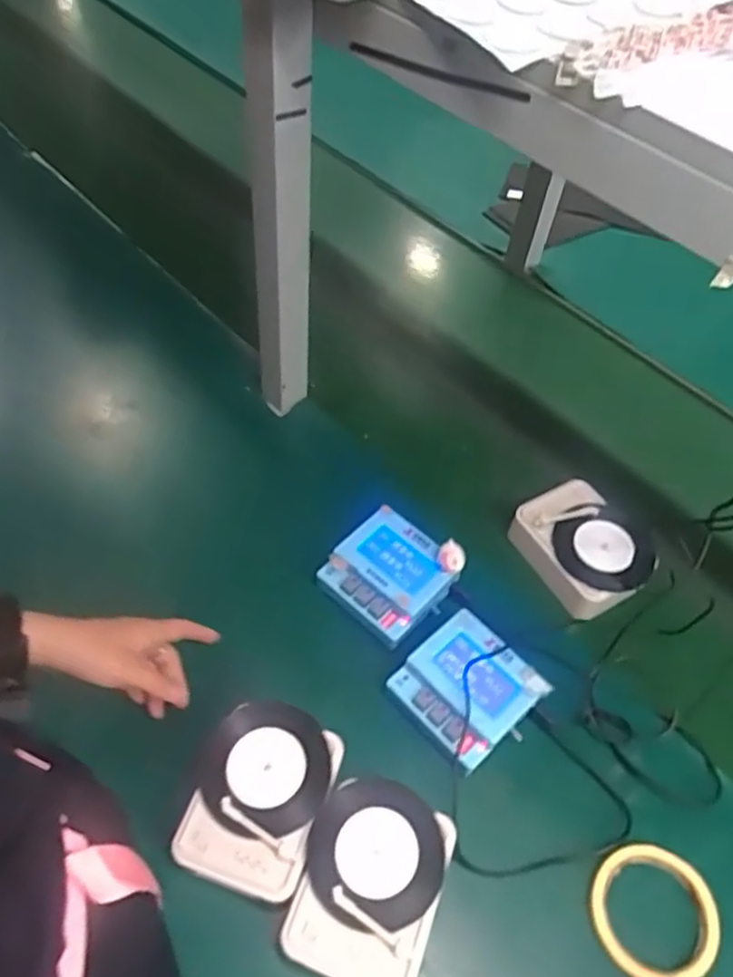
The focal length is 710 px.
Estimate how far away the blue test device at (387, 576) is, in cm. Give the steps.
Endpoints: (349, 534), (434, 609)
Real span ≈ 10.9 cm
Apparent span = √((434 − 349)² + (609 − 534)²) = 113 px
Distance = focal length × real span / apparent span = 710 × 10.9 / 113 = 68.5 cm
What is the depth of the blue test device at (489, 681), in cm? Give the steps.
Endpoints: (423, 642), (514, 732)
Real span ≈ 11.3 cm
Apparent span = √((514 − 423)² + (732 − 642)²) = 128 px
Distance = focal length × real span / apparent span = 710 × 11.3 / 128 = 62.7 cm
